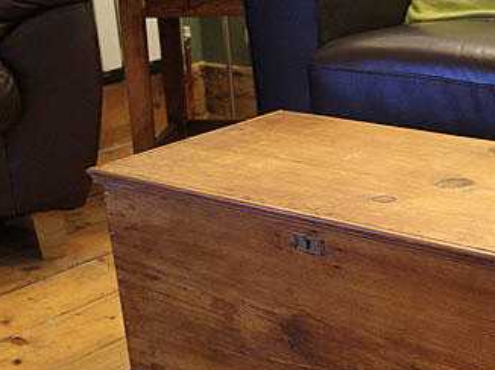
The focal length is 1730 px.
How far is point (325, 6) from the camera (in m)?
3.38
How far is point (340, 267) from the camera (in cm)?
250.8
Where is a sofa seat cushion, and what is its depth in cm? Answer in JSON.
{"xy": [477, 76], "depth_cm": 312.9}
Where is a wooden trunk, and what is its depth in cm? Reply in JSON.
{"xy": [422, 308], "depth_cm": 245.3}
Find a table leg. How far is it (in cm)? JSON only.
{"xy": [173, 75], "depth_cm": 415.3}
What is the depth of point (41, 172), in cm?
341.6
